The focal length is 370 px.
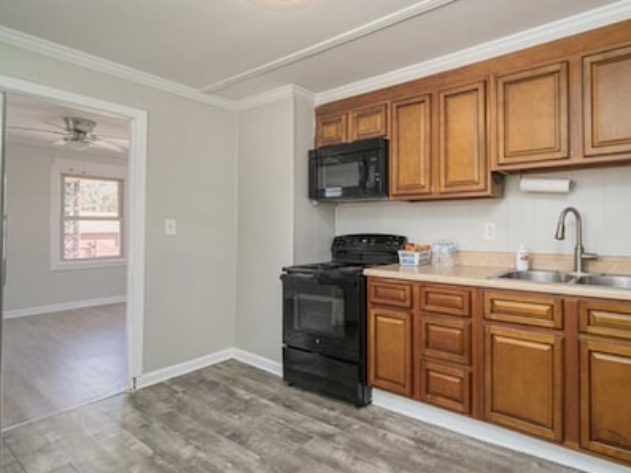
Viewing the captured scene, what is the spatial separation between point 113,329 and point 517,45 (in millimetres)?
5250

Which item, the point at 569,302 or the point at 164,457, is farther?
the point at 164,457

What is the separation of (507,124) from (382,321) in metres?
1.51

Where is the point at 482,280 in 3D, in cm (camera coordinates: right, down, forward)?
(96, 24, 193)

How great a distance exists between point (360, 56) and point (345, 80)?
1.49ft

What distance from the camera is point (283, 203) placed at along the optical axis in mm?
3224

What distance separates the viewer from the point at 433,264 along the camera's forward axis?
8.74ft

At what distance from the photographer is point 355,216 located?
11.0 feet

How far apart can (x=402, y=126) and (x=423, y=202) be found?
627 mm

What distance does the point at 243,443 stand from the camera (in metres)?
2.26

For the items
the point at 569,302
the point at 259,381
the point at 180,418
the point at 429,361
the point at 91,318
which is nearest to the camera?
the point at 569,302

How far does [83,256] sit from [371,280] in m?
5.59

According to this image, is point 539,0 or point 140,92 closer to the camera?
point 539,0

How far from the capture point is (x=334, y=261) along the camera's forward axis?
3.30 m

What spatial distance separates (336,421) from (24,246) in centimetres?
546

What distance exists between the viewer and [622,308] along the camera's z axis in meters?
1.46

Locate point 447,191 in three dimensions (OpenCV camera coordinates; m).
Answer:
(0.93, -0.32, 2.39)

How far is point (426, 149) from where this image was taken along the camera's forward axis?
98.1 inches

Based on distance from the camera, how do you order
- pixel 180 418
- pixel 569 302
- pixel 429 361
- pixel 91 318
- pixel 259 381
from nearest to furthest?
1. pixel 569 302
2. pixel 429 361
3. pixel 180 418
4. pixel 259 381
5. pixel 91 318

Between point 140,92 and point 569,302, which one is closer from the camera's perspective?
point 569,302

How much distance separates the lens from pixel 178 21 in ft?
7.42

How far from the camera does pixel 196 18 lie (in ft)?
7.22

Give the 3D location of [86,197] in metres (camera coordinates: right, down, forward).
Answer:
(-3.51, -0.66, 6.60)
